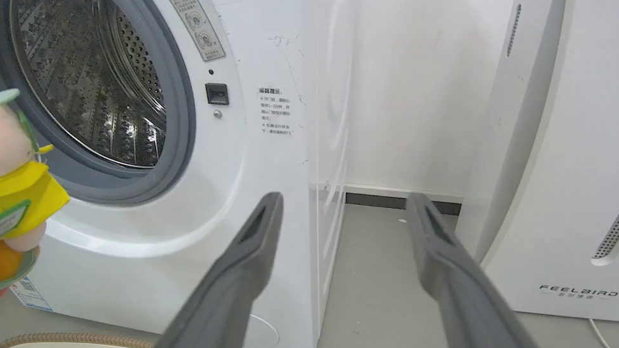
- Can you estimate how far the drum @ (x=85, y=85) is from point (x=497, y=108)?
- About 737 millimeters
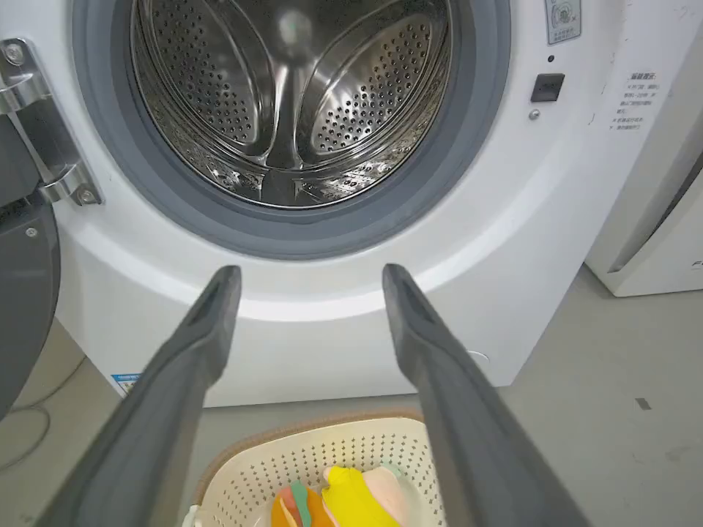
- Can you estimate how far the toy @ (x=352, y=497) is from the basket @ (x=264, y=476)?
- About 111 millimeters
